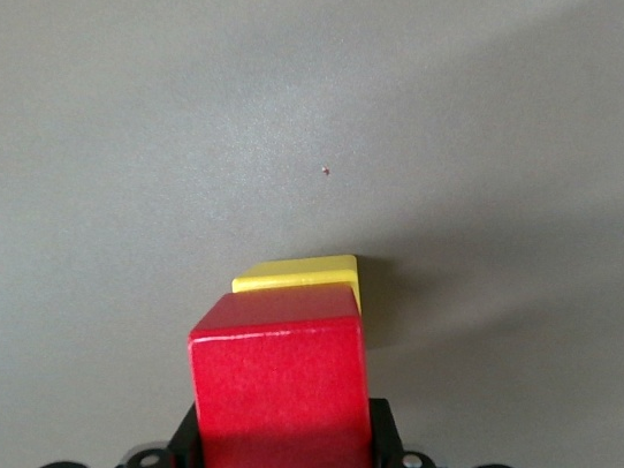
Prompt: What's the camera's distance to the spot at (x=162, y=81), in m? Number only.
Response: 0.219

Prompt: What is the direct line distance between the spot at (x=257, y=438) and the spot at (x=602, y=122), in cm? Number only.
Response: 20.1

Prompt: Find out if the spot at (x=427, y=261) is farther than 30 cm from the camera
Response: no

